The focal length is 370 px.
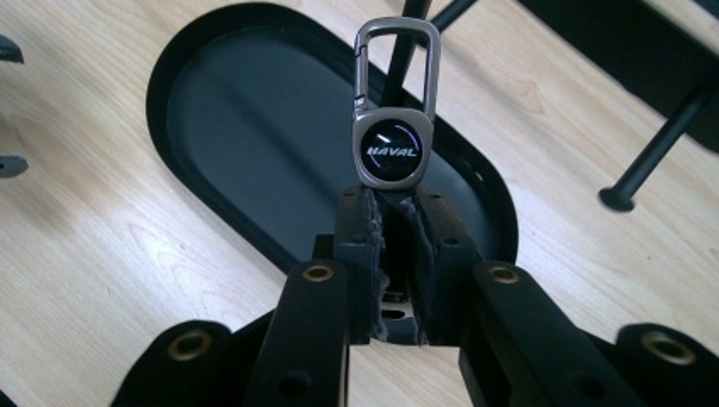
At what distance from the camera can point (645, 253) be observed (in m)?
0.29

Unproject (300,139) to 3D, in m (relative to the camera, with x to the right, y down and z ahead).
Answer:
(-0.045, -0.049, 0.288)

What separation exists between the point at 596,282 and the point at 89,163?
403 millimetres

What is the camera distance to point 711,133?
105 millimetres

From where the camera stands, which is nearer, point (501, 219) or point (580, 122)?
point (501, 219)

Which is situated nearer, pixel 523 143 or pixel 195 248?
pixel 195 248

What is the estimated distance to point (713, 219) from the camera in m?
0.30

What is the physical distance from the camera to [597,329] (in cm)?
28.1

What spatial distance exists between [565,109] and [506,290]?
293mm

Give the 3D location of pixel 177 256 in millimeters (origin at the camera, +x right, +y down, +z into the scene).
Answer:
(-135, 40, 274)

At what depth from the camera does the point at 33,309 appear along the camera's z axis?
0.868 feet

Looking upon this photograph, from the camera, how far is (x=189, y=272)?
0.27m

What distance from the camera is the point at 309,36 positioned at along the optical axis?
0.30 m

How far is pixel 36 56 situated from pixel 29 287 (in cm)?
17.9

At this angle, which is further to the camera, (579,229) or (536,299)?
(579,229)

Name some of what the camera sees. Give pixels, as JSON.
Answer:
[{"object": "key fob", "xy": [390, 141]}]

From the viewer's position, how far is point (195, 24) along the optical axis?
0.27 meters

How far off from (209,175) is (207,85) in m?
0.07
